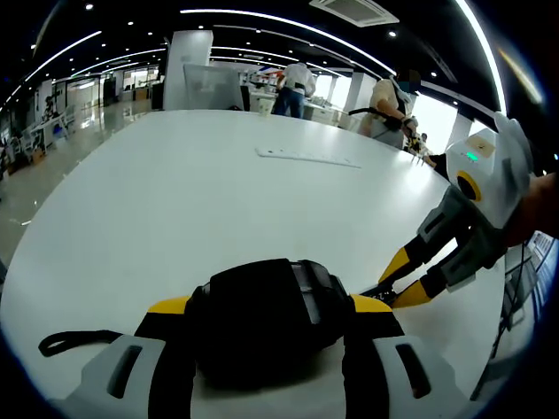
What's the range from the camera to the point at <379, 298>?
I'd estimate 151 mm.
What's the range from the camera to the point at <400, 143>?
I'd estimate 1247 mm.
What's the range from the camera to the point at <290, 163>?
I'd estimate 403 mm.
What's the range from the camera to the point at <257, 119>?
I'd estimate 749 mm.
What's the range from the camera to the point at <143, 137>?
I'd estimate 400 mm.
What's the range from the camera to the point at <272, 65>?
I'd estimate 5231 mm.
